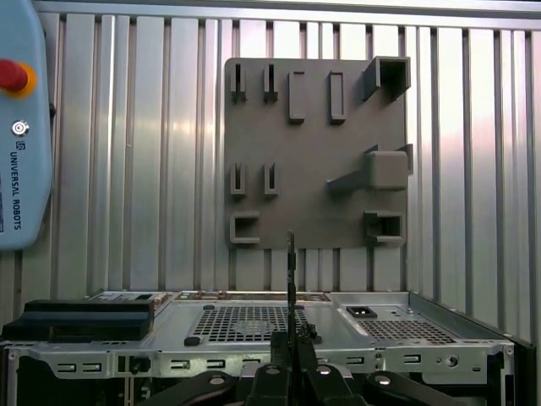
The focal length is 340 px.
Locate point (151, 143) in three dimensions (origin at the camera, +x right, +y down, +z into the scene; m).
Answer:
(-0.132, -0.072, 0.376)

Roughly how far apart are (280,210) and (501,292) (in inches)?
10.97

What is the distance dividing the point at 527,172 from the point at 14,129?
1.874 ft

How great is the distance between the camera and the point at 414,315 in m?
0.336

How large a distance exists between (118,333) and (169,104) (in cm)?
25.5

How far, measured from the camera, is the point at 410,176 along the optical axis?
38.9 centimetres

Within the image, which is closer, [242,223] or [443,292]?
[242,223]

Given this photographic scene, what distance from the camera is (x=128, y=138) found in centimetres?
37.5

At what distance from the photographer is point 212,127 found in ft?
1.246

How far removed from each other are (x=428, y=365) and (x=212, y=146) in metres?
0.290

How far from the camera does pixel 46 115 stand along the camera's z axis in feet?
1.118

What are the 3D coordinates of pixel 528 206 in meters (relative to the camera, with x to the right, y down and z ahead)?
(0.309, -0.001, 0.395)

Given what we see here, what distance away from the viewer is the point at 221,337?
0.230 metres

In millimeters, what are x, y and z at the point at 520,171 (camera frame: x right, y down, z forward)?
(300, -43, 396)

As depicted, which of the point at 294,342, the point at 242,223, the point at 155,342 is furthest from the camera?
the point at 242,223

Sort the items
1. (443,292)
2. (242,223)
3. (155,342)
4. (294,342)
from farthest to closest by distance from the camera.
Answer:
1. (443,292)
2. (242,223)
3. (155,342)
4. (294,342)

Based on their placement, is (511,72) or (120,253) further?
(511,72)

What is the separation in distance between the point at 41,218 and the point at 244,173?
0.704ft

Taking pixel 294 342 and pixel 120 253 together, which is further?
pixel 120 253

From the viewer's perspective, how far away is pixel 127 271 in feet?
1.213

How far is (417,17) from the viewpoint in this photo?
39.8 cm

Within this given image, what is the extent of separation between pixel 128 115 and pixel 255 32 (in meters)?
0.174

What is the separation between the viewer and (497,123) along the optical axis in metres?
0.398
